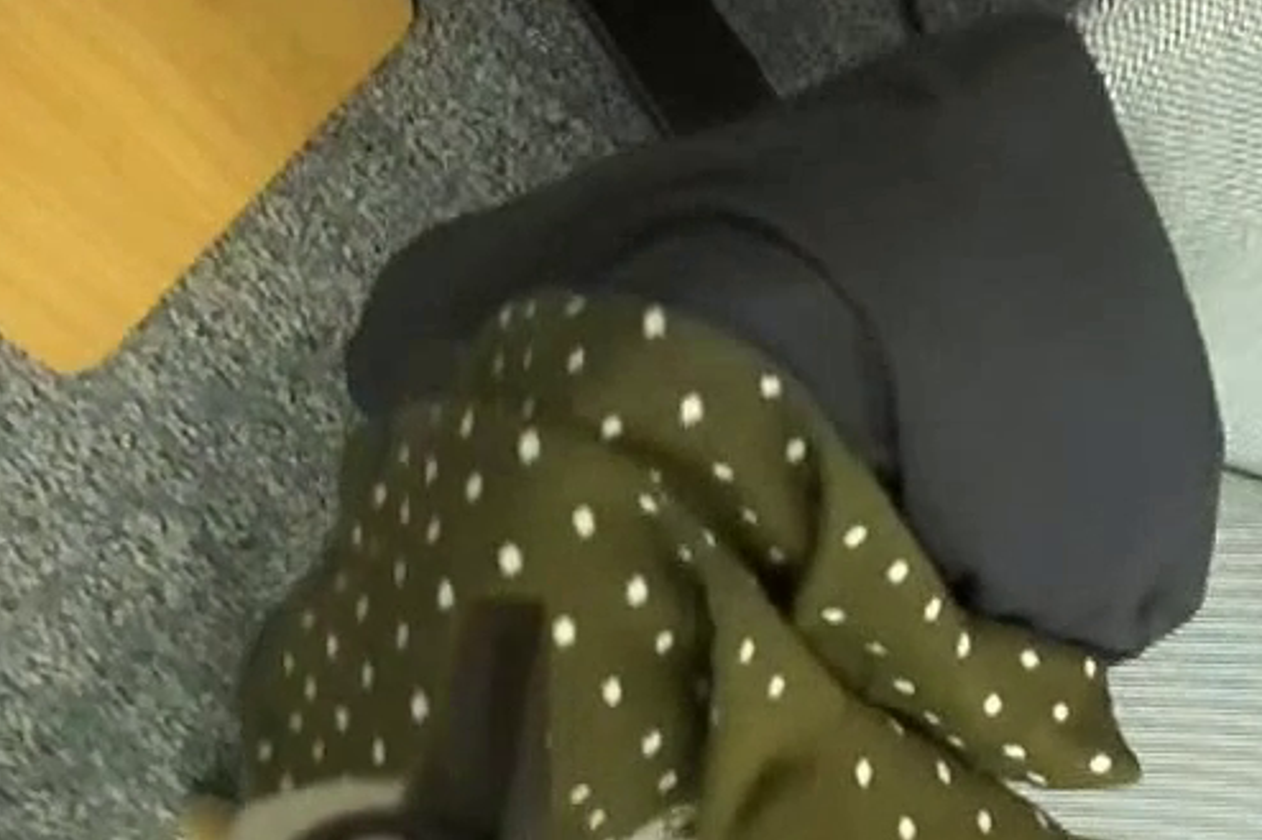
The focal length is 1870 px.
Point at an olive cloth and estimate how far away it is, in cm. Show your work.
Position in the image: (803, 716)
Opposite edges: (341, 509), (1129, 779)
Size in pixels = sqrt((1129 - 341)**2 + (779 - 509)**2) = 833 px
Actual size ~ 16.7 cm
Depth = focal length * actual size / size in pixels = 1870 * 16.7 / 833 = 37.5 cm
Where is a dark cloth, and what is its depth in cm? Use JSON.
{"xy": [905, 231], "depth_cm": 32.2}
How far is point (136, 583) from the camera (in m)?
1.07
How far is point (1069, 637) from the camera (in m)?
0.38
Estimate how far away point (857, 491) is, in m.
0.32
